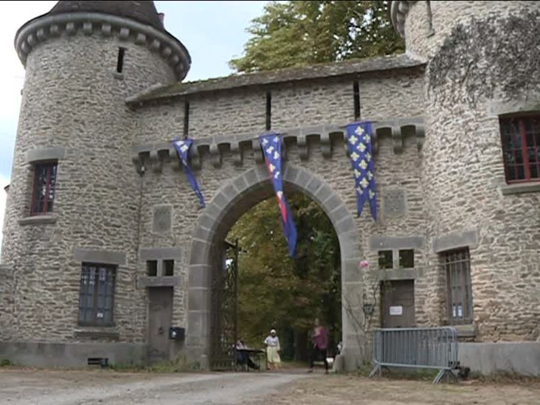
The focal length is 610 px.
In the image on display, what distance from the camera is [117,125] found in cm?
1424

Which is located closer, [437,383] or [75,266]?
[437,383]

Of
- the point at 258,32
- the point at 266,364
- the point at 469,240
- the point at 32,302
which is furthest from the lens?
the point at 258,32

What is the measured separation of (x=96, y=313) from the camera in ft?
43.5

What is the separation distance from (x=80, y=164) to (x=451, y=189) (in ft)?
26.2

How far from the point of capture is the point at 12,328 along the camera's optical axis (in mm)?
12894

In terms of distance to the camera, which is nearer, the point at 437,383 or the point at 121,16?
the point at 437,383

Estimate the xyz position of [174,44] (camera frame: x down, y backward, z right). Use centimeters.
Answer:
(-400, -1546, -242)

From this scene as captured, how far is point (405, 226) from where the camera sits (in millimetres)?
12042

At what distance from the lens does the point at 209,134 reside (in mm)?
13843

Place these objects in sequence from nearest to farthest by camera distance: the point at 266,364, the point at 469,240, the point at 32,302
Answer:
1. the point at 469,240
2. the point at 32,302
3. the point at 266,364

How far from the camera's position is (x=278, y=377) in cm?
1108

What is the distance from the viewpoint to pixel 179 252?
1360cm

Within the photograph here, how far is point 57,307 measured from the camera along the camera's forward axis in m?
12.8

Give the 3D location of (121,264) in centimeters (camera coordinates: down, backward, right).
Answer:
(139, -1359, -332)

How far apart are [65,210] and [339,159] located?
6071 millimetres

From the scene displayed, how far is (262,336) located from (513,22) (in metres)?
12.9

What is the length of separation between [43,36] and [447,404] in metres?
12.4

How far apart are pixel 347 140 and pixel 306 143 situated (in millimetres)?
896

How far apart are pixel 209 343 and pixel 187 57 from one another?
7517 millimetres

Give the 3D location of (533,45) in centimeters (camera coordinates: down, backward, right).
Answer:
(-287, -1109, 482)

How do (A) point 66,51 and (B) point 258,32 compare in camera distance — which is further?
(B) point 258,32

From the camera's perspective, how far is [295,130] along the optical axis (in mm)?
13146
